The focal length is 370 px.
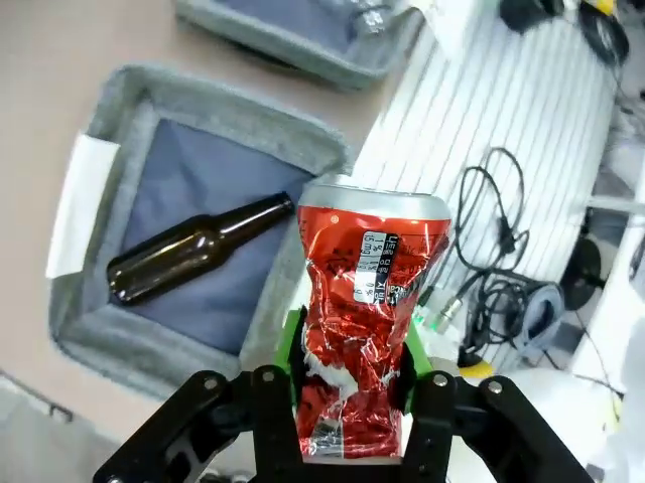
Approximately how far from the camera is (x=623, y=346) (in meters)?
0.55

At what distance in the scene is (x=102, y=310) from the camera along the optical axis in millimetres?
348

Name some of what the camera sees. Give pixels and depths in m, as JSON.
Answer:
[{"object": "crushed red can", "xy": [360, 303], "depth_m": 0.111}]

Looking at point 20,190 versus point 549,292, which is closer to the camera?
point 20,190

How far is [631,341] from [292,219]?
2.438 feet

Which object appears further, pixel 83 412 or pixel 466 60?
pixel 466 60

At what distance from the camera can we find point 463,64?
52.5cm

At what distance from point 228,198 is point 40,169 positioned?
22.7 cm

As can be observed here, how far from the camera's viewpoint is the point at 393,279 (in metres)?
0.11

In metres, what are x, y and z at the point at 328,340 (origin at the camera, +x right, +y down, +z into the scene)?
(0.002, 0.031, 0.117)

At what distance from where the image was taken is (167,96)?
0.31 metres

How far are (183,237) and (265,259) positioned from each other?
0.09m

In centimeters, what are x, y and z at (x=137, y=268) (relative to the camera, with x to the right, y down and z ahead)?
(-17.4, 2.0, 31.5)

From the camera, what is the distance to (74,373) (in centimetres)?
36.7

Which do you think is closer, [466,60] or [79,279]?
[79,279]

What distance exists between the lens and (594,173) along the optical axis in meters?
0.60

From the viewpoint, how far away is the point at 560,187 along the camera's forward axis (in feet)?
1.95

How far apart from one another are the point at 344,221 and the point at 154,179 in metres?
0.30
